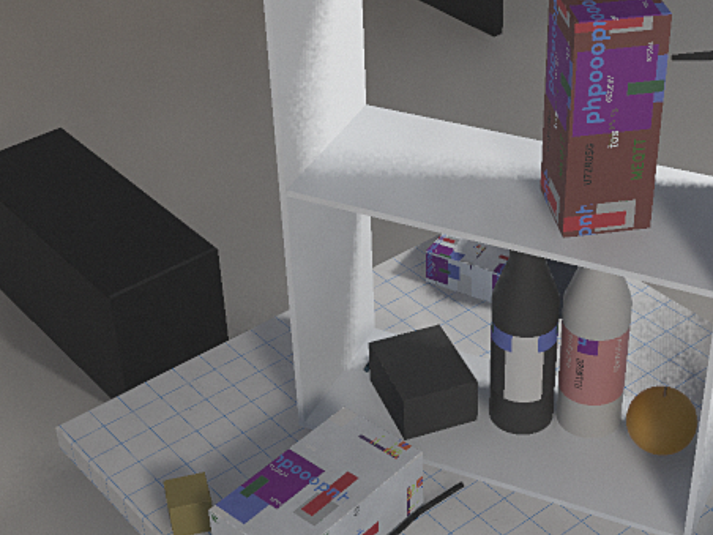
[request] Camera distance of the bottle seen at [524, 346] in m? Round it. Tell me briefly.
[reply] Roughly 1.2 m from the viewpoint.
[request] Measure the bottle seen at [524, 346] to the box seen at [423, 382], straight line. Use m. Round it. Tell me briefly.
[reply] ~0.1 m
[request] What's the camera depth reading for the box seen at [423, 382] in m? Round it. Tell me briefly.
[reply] Somewhere near 1.3 m.
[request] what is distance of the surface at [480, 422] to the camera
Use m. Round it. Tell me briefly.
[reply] Depth: 1.3 m.
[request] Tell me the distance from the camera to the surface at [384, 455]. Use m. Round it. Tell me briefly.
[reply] Its depth is about 1.2 m.
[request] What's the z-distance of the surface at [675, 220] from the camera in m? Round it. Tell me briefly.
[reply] Close to 1.1 m.
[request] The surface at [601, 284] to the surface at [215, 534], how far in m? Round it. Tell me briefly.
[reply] It comes to 0.4 m.
